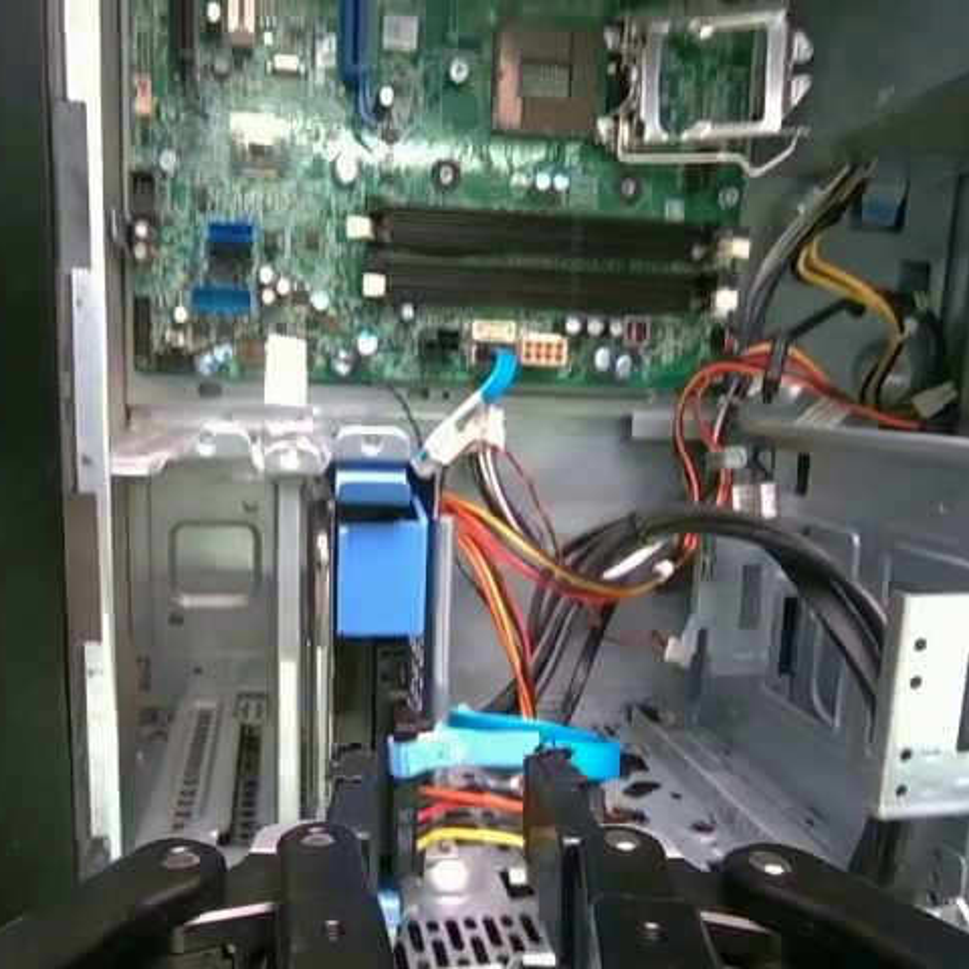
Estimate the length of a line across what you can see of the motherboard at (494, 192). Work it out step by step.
Actual size ≈ 24.6 cm
Edge pixels: (129, 188), (742, 196)
Size in pixels = √((742 − 129)² + (196 − 188)²) = 613 px
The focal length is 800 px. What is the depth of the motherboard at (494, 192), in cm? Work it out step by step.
Depth = focal length × actual size / size in pixels = 800 × 24.6 / 613 = 32.1 cm
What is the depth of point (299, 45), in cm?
30.0
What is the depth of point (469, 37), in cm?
30.9
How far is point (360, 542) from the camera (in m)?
0.186
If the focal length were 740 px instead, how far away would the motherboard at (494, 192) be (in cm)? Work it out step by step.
Depth = focal length × actual size / size in pixels = 740 × 24.6 / 613 = 29.7 cm
